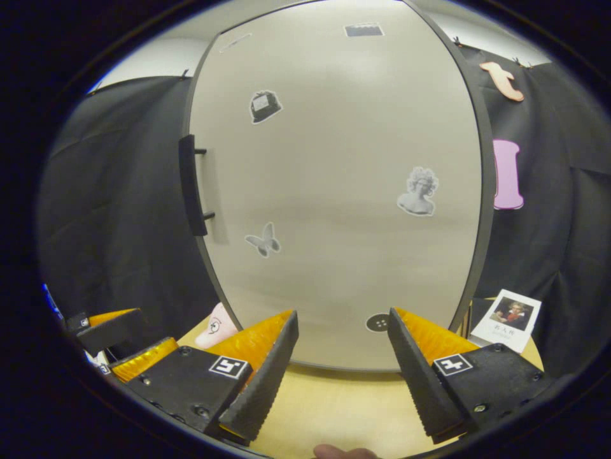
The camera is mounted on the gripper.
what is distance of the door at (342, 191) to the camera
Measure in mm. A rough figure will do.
I'd estimate 168 mm.
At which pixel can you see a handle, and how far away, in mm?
(191, 185), 199 mm
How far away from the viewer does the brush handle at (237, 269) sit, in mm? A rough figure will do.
No brush handle in view, so I can't say.
